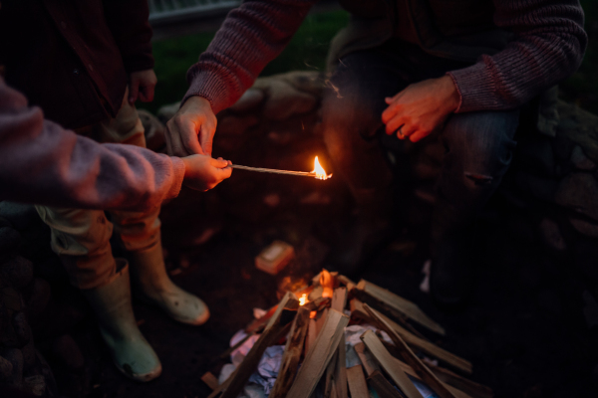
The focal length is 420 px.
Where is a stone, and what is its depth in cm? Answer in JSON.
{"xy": [286, 100], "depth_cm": 115.8}
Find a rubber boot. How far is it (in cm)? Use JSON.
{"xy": [123, 327], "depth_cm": 86.8}
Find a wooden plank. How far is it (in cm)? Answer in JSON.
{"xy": [415, 339], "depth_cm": 83.7}
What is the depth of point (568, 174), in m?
0.870
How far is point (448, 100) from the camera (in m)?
0.762
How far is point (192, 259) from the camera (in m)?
1.172
